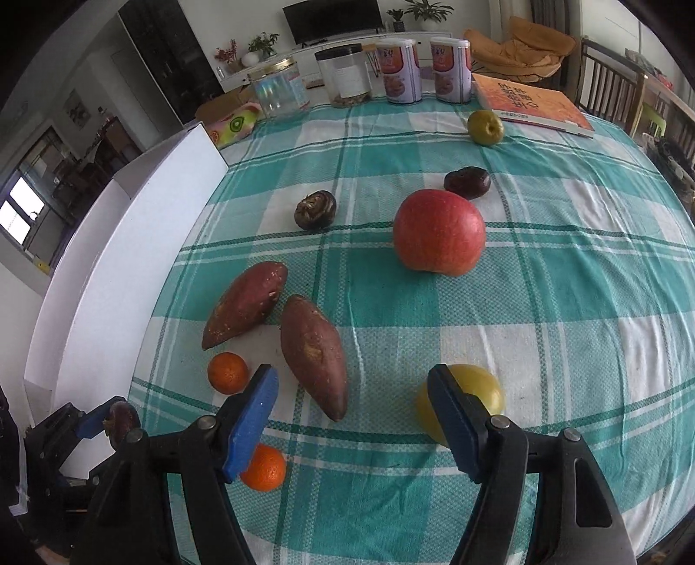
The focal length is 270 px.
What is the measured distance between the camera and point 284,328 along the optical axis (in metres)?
0.173

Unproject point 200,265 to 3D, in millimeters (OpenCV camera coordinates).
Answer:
(-174, -38, 270)

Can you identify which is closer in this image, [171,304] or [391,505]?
[391,505]

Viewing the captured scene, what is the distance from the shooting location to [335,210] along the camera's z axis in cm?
24.3

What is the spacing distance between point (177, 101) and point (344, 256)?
362.1 centimetres

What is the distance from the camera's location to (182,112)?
7.136ft

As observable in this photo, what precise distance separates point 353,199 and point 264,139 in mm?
266

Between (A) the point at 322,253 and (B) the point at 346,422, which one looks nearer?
(B) the point at 346,422

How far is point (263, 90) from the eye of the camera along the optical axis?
1.161 ft

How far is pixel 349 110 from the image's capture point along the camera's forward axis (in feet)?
1.216

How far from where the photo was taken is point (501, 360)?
160mm

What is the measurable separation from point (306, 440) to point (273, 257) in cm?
16.4

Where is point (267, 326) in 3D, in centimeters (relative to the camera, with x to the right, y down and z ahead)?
(-7.0, 2.2, 21.2)

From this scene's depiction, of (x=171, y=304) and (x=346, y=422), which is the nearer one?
(x=346, y=422)

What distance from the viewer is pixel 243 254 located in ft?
0.849

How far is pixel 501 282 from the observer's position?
0.186 metres

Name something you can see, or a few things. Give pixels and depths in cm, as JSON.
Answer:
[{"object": "checked cloth", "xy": [543, 304], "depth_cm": 16.9}, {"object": "red apple", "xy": [438, 231], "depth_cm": 15.5}, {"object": "yellow-green fruit", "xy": [481, 386], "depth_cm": 12.0}, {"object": "green fruit", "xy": [485, 127], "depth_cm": 24.0}, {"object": "book", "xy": [531, 104], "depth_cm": 27.0}]

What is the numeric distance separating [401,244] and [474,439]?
141 mm
